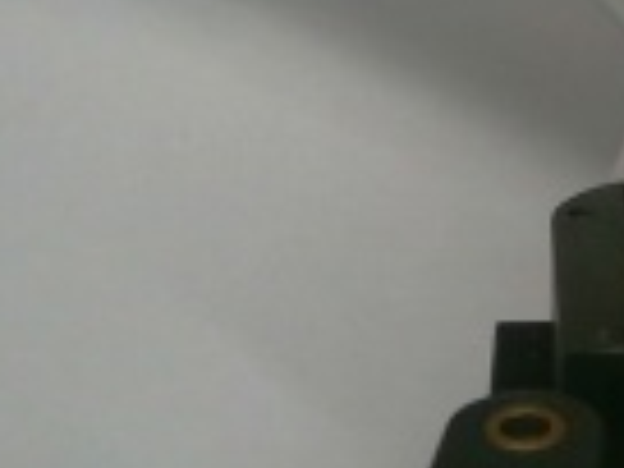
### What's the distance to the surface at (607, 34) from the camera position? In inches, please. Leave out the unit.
7.0

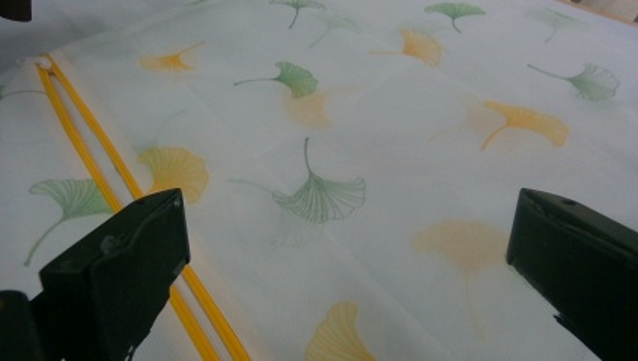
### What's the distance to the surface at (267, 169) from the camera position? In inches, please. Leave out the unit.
8.1

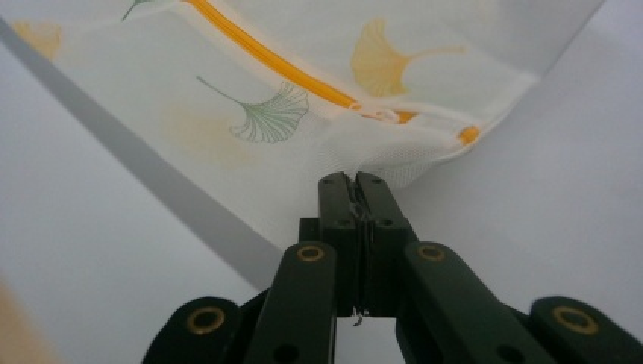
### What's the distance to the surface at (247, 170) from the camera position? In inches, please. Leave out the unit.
7.4

